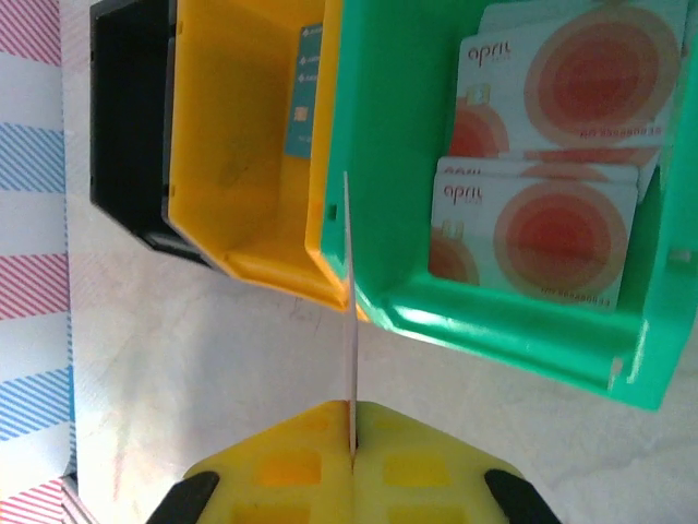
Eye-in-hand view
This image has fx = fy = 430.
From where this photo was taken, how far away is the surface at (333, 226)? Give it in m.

The camera is 0.172 metres from the surface at (333, 226).

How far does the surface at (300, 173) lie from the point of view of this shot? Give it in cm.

28.3 centimetres, roughly.

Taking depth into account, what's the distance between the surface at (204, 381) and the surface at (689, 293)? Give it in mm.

My estimate is 366 millimetres.

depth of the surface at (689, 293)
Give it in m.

About 0.104 metres.

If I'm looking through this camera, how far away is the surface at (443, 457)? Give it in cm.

About 6.8 centimetres from the camera.

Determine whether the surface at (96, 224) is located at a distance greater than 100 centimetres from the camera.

Nope

